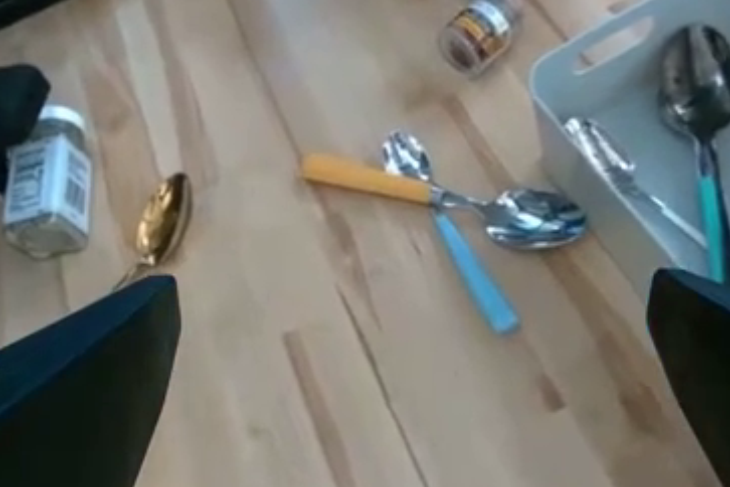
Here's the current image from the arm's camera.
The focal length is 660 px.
Q: So how long's the small jar seen at x=47, y=184?
A: 431 mm B: 114 mm C: 222 mm
A: B
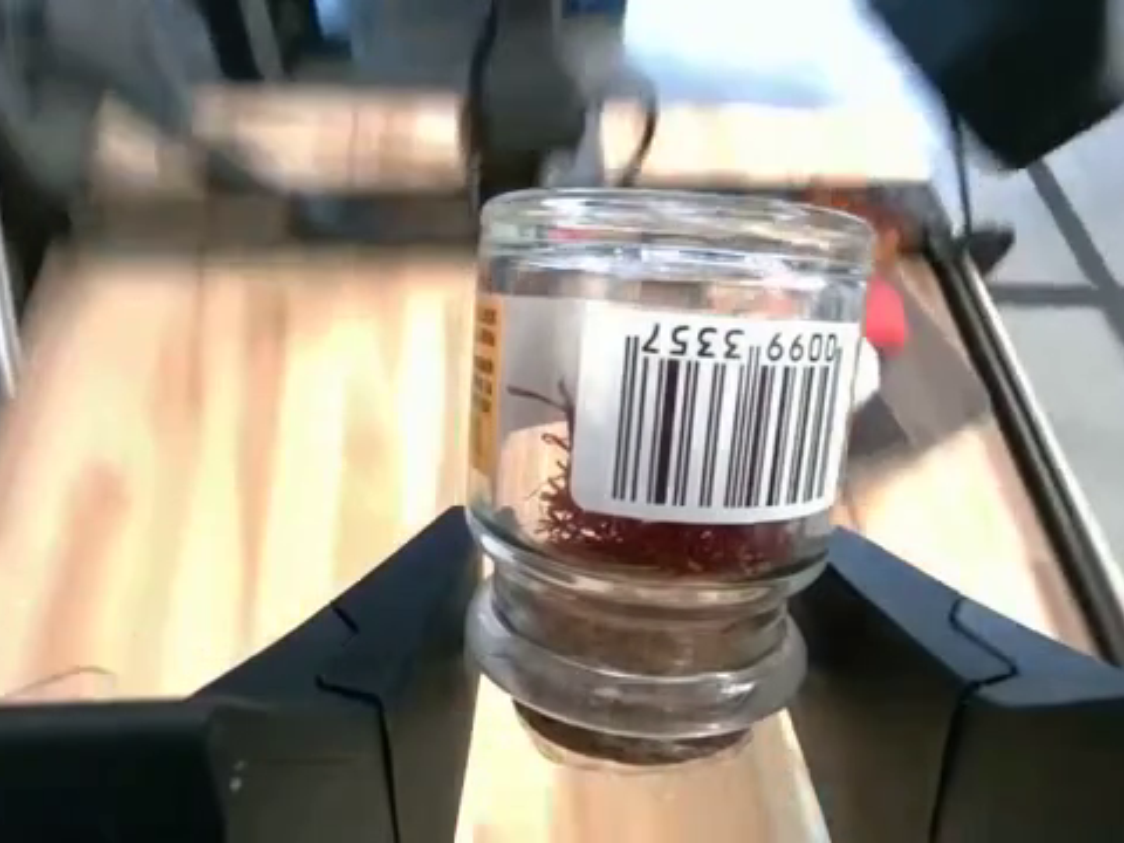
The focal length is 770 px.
Q: So how long's the barcode label seen at x=715, y=394?
A: 57 mm B: 27 mm
A: B
